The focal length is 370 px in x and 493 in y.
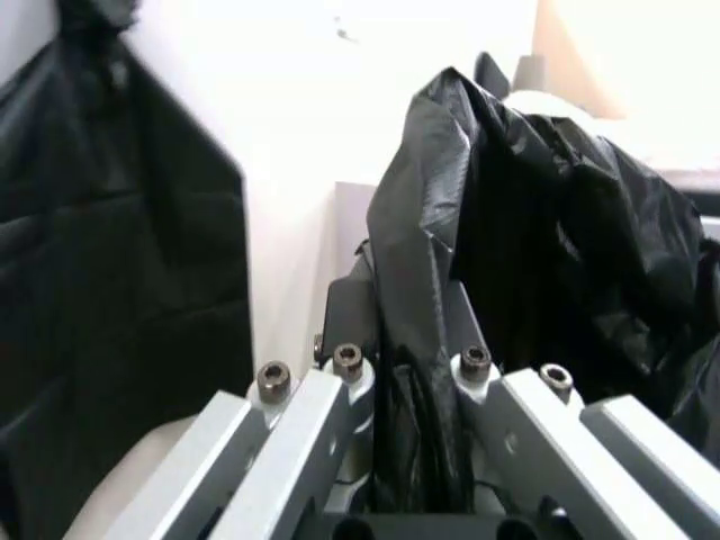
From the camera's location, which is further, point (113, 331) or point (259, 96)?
point (259, 96)

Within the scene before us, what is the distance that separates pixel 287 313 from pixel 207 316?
23.4 cm

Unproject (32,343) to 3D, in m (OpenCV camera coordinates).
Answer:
(-0.289, 0.048, 0.322)

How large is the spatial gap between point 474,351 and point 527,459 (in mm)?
25

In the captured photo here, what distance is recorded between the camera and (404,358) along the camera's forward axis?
0.096 m

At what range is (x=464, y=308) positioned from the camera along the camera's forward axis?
10.8 cm

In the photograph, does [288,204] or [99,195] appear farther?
[288,204]

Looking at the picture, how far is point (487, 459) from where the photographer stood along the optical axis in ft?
0.279

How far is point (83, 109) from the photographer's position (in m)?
0.354

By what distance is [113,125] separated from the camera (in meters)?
0.382

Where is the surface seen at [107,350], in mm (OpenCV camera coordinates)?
(-274, 65, 398)

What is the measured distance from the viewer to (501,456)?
7.9 centimetres

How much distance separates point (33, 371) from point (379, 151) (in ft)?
2.685

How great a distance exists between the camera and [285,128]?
0.646m

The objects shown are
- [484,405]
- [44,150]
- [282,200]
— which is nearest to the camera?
[484,405]

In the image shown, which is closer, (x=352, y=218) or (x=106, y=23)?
(x=106, y=23)

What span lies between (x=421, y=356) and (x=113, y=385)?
435 mm

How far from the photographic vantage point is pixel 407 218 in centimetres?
11.2

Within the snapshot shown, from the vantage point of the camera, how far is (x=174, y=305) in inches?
17.97

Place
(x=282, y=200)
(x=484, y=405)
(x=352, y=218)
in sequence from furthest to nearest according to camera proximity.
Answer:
(x=352, y=218) > (x=282, y=200) > (x=484, y=405)

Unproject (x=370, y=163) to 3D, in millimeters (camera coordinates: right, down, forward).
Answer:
(35, -212, 955)

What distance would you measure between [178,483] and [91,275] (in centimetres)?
39.8

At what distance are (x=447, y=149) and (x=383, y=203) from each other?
25mm
